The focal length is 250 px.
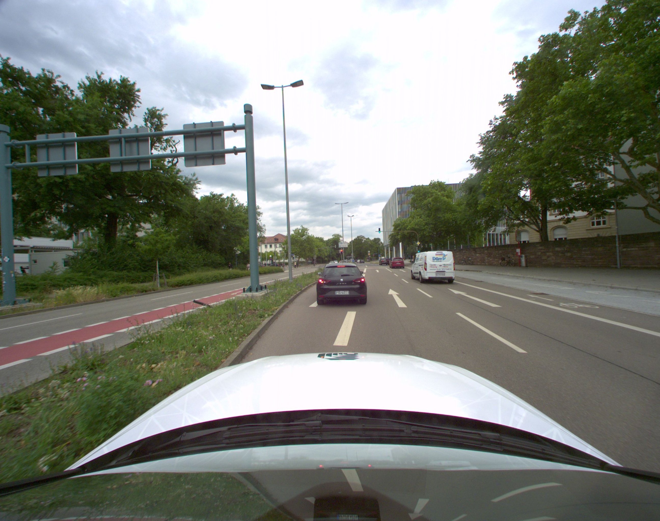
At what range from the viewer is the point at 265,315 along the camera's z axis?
6.39 metres

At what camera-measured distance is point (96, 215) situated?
63.7 ft

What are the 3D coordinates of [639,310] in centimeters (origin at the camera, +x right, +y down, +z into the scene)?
(832, 139, 674)

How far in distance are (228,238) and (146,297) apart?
24.2 m

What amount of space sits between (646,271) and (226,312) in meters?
21.7

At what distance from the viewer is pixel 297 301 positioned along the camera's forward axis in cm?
939

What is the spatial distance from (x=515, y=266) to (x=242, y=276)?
28.7 metres

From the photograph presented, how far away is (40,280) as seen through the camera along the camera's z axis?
52.8ft

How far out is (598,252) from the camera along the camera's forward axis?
17.5 m

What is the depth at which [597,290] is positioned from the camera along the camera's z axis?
32.8 feet

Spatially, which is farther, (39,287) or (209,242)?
(209,242)

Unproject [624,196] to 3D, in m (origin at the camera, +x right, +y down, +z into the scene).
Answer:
(22.72, -4.89, 19.35)

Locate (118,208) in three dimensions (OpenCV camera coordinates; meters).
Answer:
(-18.64, -4.26, 21.24)

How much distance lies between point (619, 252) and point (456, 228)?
31.1 m

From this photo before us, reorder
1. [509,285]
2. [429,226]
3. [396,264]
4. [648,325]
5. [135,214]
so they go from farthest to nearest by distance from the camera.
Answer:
[429,226], [396,264], [135,214], [509,285], [648,325]

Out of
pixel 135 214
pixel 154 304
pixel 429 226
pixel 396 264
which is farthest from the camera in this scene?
pixel 429 226

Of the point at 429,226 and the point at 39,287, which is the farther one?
the point at 429,226

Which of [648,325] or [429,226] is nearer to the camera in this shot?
[648,325]

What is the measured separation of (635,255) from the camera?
15.5 m

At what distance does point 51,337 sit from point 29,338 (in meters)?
0.76

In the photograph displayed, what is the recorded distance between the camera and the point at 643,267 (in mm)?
15174

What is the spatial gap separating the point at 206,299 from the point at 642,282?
1887 cm

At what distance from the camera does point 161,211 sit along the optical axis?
28.3 m
